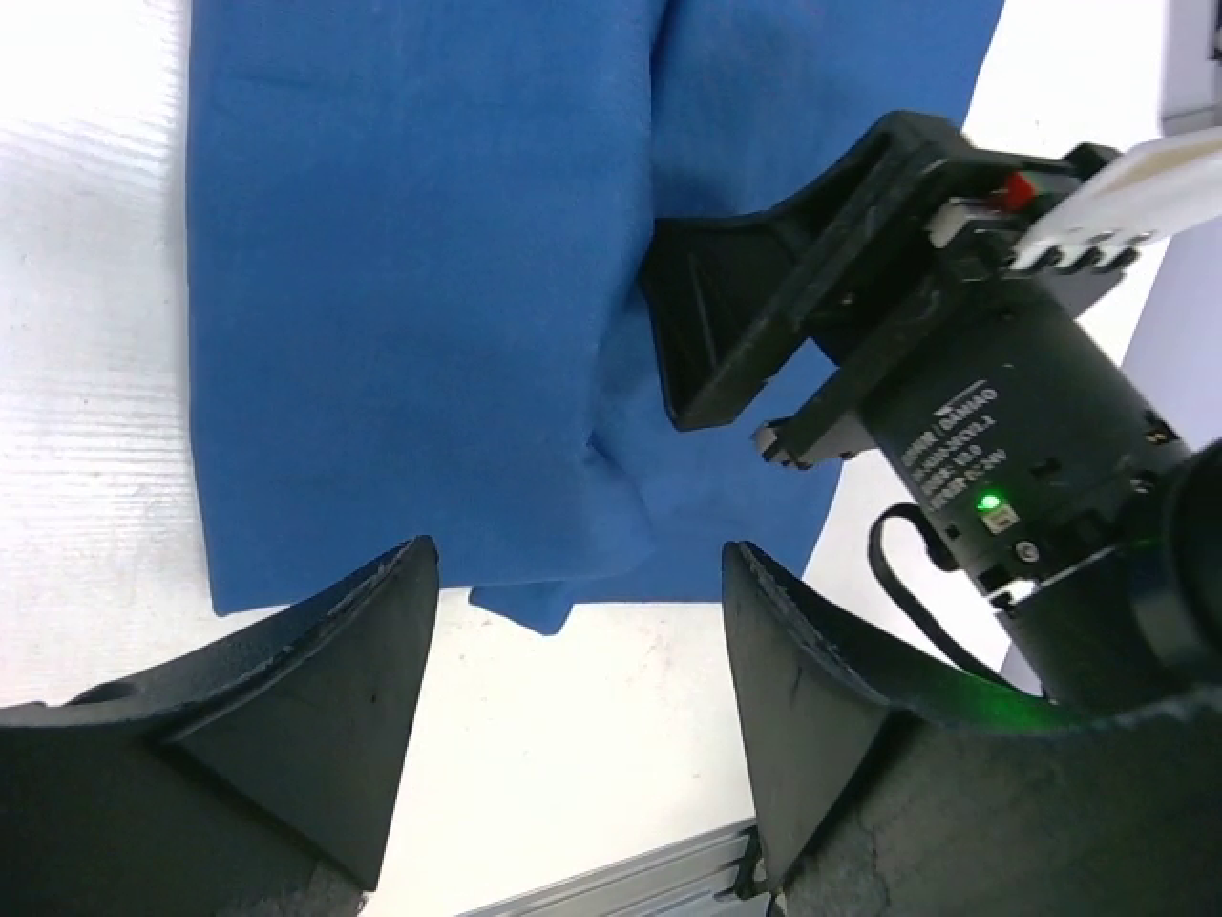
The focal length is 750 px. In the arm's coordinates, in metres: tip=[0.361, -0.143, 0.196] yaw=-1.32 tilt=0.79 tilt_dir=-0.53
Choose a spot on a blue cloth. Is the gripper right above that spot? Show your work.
Blue cloth: at (430, 182)
Spot straight below the gripper: (381, 413)
Offset right in the image ≈ 0.019 m
Offset up in the image ≈ 0.070 m
Image right, in the arm's axes = (cos(yaw), sin(yaw)) = (cos(-1.32), sin(-1.32)) = (0.248, -0.969)
Image up, in the arm's axes = (-sin(yaw), cos(yaw)) = (0.969, 0.248)
Move = offset right × image right + offset up × image up = 0.019 × (0.248, -0.969) + 0.070 × (0.969, 0.248) = (0.073, -0.001) m
Target = tip + move = (0.361, -0.143) + (0.073, -0.001) = (0.434, -0.144) m
Length of the move = √(0.073² + (-0.001)²) = 0.073 m
Lined up (within 0.02 m)? 0.073 ≥ 0.02, so no
